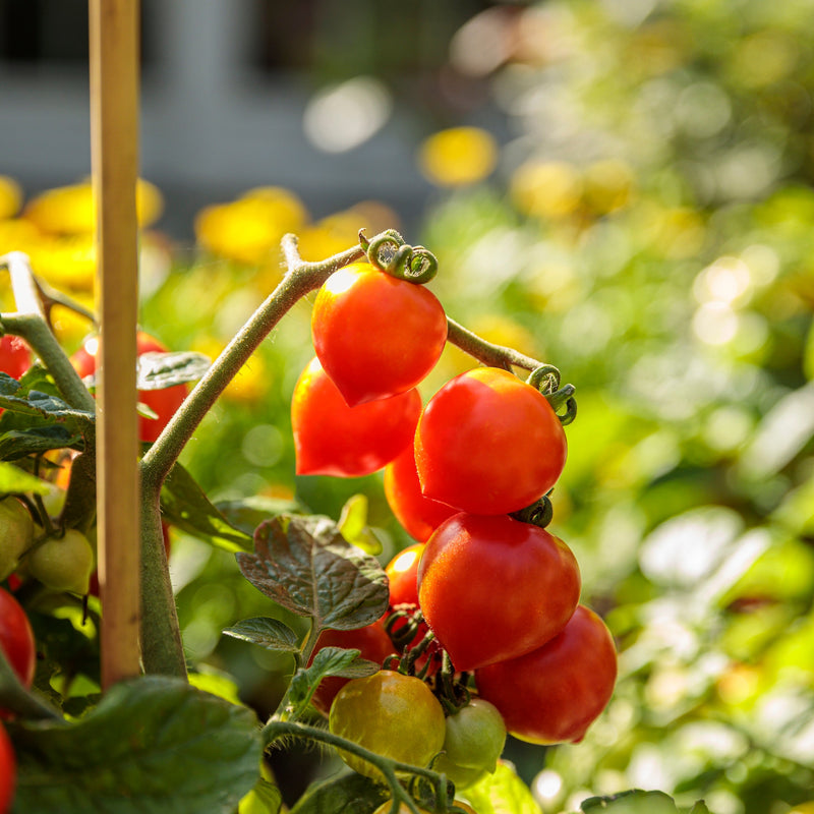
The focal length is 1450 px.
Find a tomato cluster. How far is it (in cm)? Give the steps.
Location: (455, 535)
Edge pixels: (373, 267), (496, 763)
Span in pixels = √((496 - 373)² + (763 - 267)²) = 511 px
True span ≈ 12.6 cm
Depth = focal length · true span / span in pixels = 1450 · 12.6 / 511 = 35.8 cm
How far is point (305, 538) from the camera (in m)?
0.40
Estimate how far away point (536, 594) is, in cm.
35.4
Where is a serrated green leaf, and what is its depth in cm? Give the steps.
Location: (315, 572)
Edge pixels: (254, 539), (385, 611)
Span in pixels = √((385 - 254)² + (611 - 539)²) = 149 px
True span ≈ 3.9 cm
Depth = focal length · true span / span in pixels = 1450 · 3.9 / 149 = 38.0 cm
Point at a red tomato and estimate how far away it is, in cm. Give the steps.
Location: (496, 587)
Edge pixels: (418, 595), (579, 579)
Span in pixels = √((579 - 418)² + (595 - 579)²) = 162 px
True span ≈ 4.0 cm
Depth = focal length · true span / span in pixels = 1450 · 4.0 / 162 = 35.8 cm
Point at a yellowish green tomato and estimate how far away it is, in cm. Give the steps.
Location: (388, 719)
Edge pixels: (331, 708), (445, 730)
Span in pixels = √((445 - 331)² + (730 - 708)²) = 116 px
True span ≈ 2.8 cm
Depth = focal length · true span / span in pixels = 1450 · 2.8 / 116 = 35.0 cm
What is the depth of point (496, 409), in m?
0.35
